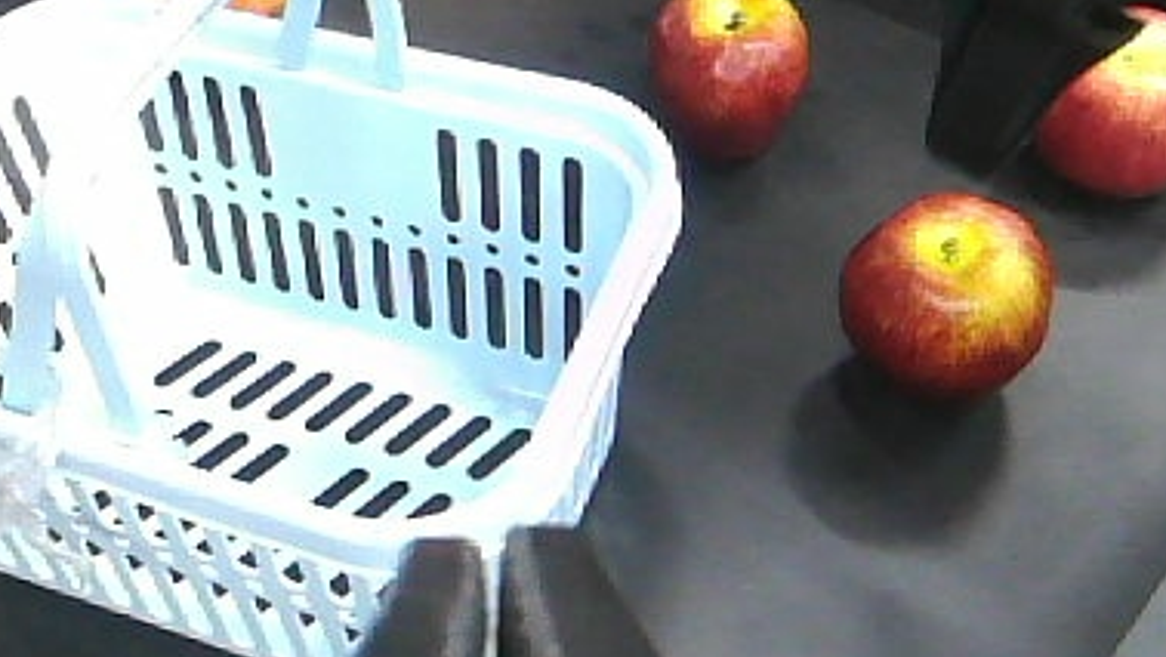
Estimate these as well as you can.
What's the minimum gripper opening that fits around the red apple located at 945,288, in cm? 8 centimetres
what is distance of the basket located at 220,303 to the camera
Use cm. 66 centimetres
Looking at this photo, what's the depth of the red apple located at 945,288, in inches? 22 inches
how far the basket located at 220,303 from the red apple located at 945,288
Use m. 0.30 metres
